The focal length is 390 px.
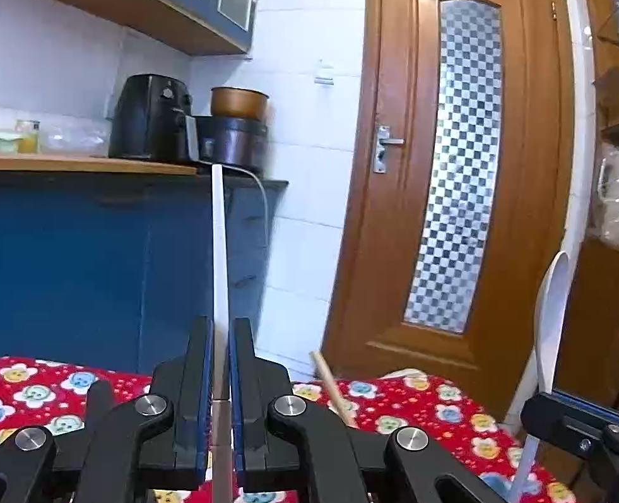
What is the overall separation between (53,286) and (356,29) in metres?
1.395

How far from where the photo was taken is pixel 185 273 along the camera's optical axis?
1034 mm

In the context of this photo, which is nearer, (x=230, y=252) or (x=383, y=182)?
(x=230, y=252)

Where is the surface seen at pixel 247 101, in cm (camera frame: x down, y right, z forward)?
(-54.8, -21.4, 134.0)

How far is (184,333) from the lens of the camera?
109.5 cm

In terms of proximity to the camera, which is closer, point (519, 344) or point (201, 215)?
point (201, 215)

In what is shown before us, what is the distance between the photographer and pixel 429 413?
0.418 metres

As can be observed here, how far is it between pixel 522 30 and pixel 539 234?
77.1 cm

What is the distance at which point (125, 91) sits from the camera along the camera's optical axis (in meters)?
1.043

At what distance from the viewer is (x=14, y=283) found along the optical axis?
512 mm

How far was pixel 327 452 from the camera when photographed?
7.0 cm

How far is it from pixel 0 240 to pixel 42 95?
70.7 centimetres

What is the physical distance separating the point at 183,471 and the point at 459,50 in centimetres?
158.0

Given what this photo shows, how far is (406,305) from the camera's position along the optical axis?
148.6 centimetres

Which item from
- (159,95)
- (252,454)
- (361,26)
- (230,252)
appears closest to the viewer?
(252,454)

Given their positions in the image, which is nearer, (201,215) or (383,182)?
(201,215)

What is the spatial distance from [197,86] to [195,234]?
0.907 m

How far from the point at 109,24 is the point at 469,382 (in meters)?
1.919

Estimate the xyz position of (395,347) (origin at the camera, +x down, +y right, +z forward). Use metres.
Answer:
(0.379, 0.352, 1.505)

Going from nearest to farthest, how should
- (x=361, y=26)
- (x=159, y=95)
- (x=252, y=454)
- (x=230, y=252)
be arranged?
1. (x=252, y=454)
2. (x=159, y=95)
3. (x=230, y=252)
4. (x=361, y=26)

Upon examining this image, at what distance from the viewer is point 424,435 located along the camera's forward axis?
0.245 feet

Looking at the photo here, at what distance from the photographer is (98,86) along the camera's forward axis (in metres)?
1.108

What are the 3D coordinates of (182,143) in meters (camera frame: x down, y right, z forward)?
(-0.326, -0.377, 1.098)
